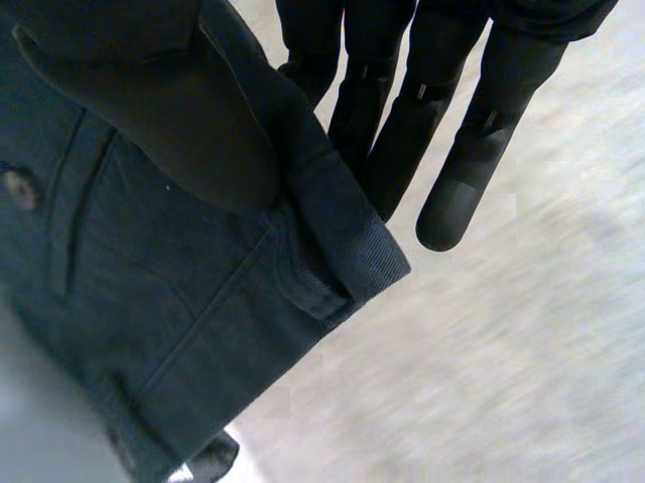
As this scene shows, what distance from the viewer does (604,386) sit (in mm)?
487

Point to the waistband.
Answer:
(348,236)

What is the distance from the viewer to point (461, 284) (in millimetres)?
530

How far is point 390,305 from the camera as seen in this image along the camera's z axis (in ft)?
1.760

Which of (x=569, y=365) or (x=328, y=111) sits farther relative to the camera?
(x=328, y=111)

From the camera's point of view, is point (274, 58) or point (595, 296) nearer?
point (595, 296)

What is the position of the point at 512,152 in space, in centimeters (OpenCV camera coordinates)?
(27.1, -12.0, 55.3)

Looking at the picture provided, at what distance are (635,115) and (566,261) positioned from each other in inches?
9.01

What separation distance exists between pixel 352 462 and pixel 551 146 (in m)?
0.504

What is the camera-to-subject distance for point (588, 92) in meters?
0.555

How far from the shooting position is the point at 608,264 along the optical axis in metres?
0.511

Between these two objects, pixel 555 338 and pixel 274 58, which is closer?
pixel 555 338

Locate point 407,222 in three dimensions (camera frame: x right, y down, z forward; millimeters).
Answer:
(123, -21, 553)

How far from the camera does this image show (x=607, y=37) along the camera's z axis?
565 millimetres

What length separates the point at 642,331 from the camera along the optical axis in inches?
19.39

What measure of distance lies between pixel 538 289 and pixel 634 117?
27.7 cm

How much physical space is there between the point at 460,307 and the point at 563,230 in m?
0.173

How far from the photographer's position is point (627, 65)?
0.554 m
